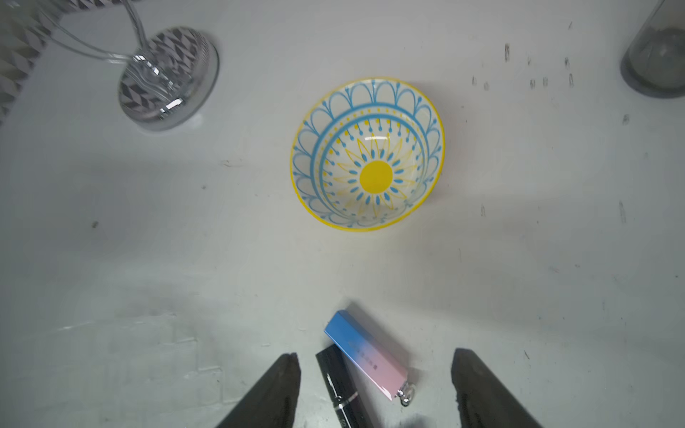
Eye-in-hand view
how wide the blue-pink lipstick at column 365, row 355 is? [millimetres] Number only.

23

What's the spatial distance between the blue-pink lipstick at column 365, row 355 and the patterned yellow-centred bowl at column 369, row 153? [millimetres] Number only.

160

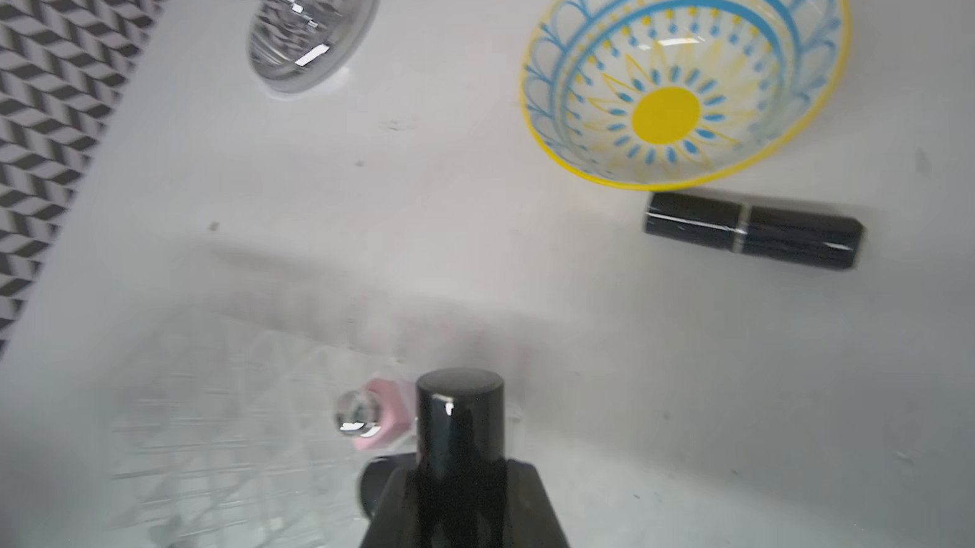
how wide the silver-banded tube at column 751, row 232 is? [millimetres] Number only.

19

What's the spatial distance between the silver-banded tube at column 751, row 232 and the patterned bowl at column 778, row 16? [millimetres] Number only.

85

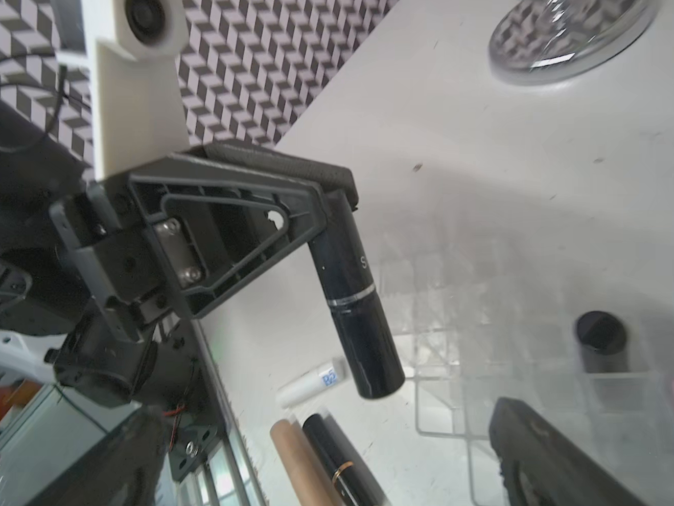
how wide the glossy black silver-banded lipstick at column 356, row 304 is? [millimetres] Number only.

18

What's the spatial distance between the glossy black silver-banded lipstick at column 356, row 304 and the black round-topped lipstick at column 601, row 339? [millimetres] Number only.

129

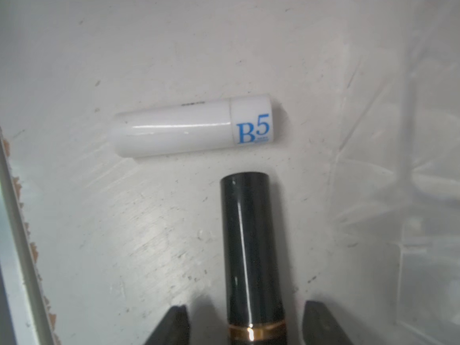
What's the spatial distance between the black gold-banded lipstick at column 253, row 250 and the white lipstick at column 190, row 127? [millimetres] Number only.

51

